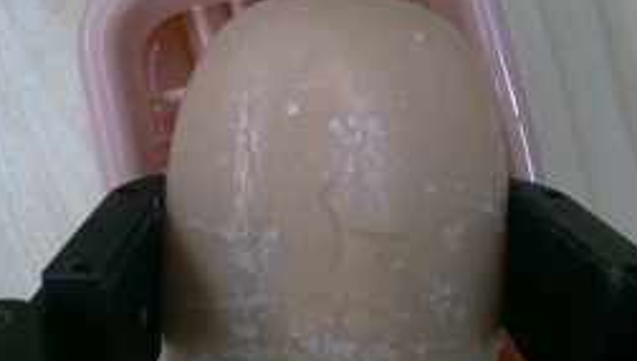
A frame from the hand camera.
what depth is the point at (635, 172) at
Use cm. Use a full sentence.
The distance between the lens and the point at (635, 172) is 15.0 centimeters.

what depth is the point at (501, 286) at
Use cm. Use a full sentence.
The distance between the lens and the point at (501, 286) is 8.8 centimeters.

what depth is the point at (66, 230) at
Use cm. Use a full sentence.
The distance between the lens and the point at (66, 230) is 13.5 centimeters.

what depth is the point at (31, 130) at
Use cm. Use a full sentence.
The distance between the lens and the point at (31, 130) is 13.4 centimeters.

